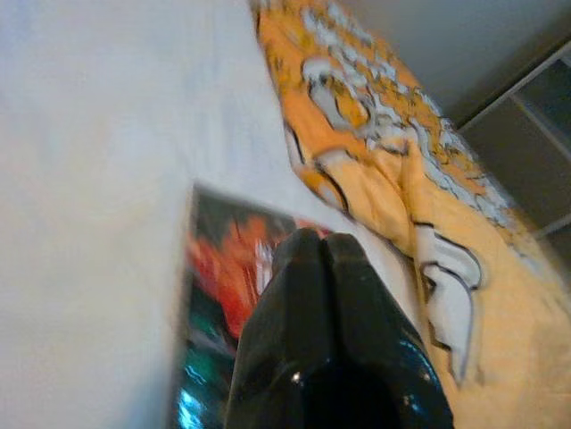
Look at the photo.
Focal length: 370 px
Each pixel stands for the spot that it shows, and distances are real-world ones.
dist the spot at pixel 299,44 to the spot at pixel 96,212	49.9 centimetres.
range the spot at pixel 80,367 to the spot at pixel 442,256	35.5 centimetres.
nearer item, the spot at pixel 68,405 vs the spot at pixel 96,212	The spot at pixel 68,405.
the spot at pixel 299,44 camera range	61.2 centimetres.
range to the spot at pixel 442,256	40.2 centimetres.
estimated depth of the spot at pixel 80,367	17.8 centimetres.
